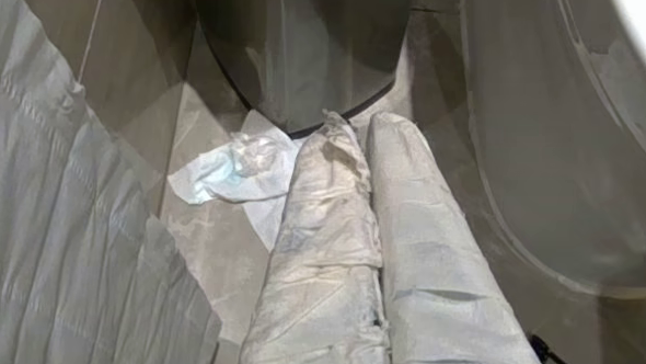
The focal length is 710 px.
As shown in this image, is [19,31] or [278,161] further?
[278,161]

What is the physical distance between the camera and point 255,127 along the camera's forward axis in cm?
81.0

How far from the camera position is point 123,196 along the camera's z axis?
0.324 m

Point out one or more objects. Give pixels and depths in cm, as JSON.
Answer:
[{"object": "bowl", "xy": [644, 61], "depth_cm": 36.3}]

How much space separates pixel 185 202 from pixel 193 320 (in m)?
0.282

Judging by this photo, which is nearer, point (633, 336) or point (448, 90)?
point (633, 336)

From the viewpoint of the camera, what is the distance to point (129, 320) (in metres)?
0.376

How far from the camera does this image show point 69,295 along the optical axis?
0.288 m

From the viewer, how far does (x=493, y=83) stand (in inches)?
30.17

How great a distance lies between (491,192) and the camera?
2.697 ft

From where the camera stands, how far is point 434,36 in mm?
906

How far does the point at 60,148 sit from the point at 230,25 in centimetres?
45.4

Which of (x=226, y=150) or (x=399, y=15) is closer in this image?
(x=399, y=15)

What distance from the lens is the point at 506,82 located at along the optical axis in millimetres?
714

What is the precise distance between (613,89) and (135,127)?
1.456ft

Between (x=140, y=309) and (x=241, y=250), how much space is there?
0.389m

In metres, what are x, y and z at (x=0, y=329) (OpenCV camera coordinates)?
(-0.107, 0.049, 0.234)

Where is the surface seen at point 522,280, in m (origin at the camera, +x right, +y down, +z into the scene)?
(0.219, 0.107, 0.792)
